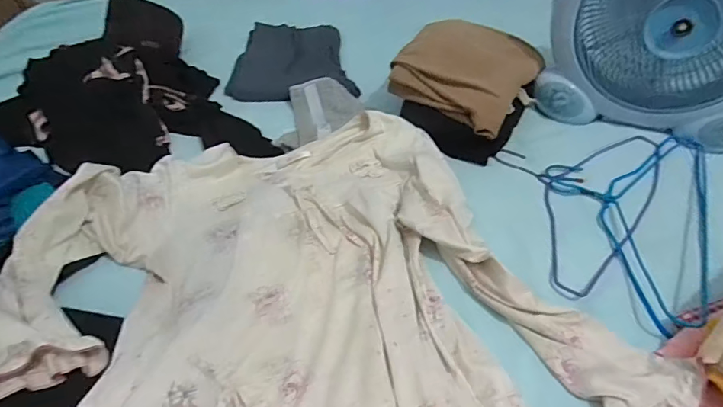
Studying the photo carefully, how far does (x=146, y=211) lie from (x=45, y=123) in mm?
355

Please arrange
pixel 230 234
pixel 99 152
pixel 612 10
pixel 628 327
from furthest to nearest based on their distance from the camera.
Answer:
pixel 99 152 → pixel 612 10 → pixel 230 234 → pixel 628 327

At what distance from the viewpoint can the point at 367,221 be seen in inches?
23.29

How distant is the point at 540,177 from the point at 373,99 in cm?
35.4

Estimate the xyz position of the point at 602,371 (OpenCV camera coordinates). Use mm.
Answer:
(232, 162, 434)

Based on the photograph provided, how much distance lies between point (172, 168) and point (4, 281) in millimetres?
256

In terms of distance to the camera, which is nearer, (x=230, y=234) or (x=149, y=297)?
(x=149, y=297)

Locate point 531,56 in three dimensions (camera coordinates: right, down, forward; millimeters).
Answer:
(299, -259, 796)

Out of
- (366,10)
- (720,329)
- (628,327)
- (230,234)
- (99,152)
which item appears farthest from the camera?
(366,10)

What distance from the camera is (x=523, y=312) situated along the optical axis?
48.1 centimetres

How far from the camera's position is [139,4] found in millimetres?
997

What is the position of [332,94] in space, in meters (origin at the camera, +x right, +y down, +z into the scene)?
(-0.052, -0.198, 0.818)

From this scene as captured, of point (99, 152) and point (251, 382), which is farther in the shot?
point (99, 152)

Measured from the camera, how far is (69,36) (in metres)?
1.062

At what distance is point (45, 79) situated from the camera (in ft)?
2.904

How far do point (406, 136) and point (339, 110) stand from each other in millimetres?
169

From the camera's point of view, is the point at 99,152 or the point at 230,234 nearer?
the point at 230,234

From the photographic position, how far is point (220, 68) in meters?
0.946

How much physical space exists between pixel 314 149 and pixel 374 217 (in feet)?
0.603

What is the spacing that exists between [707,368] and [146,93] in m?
0.864

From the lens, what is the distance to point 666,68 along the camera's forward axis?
0.690 metres

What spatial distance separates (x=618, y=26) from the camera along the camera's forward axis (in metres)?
0.688

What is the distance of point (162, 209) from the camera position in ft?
2.086
